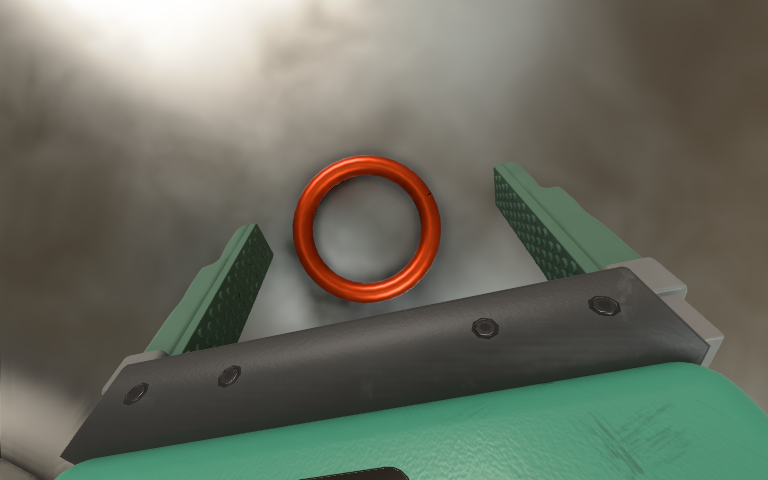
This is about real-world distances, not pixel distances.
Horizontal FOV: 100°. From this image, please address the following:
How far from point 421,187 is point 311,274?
0.080m

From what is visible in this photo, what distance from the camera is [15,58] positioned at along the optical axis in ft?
0.676

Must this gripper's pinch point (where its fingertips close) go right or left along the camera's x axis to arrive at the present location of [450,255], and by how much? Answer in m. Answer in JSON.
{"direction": "right", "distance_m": 0.044}

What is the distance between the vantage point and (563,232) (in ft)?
0.309

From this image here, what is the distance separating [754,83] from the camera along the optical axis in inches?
7.84

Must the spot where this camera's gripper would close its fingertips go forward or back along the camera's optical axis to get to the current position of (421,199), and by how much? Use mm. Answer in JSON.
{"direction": "forward", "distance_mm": 33}

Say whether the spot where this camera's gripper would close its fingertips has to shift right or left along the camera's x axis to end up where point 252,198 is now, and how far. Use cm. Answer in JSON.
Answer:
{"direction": "left", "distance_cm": 7.7}

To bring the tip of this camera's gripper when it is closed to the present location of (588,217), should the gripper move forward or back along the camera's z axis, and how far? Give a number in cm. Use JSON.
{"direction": "back", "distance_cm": 5.6}

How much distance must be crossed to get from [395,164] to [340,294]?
0.081m

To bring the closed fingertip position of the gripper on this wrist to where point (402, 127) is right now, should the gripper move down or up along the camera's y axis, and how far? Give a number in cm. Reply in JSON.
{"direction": "up", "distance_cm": 5.7}

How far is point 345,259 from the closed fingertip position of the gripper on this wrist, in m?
0.053

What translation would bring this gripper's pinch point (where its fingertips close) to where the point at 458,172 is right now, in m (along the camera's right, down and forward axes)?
(0.050, -0.029, 0.045)

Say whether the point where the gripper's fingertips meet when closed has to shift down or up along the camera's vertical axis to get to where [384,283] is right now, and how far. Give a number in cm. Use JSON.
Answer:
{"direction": "down", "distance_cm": 3.7}

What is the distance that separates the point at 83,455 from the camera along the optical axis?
58 millimetres

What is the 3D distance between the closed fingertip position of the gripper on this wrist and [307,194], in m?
0.054

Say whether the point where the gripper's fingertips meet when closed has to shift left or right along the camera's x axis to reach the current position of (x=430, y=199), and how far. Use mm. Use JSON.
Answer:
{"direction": "right", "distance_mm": 31}

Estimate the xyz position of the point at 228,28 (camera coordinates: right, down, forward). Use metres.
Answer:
(-0.099, -0.135, 0.206)

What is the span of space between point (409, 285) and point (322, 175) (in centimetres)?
8.1

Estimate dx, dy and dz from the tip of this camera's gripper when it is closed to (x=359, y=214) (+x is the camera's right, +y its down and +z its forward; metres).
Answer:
(-0.011, -0.003, 0.044)

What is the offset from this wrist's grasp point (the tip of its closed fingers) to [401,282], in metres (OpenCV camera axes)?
(0.014, 0.037, 0.030)
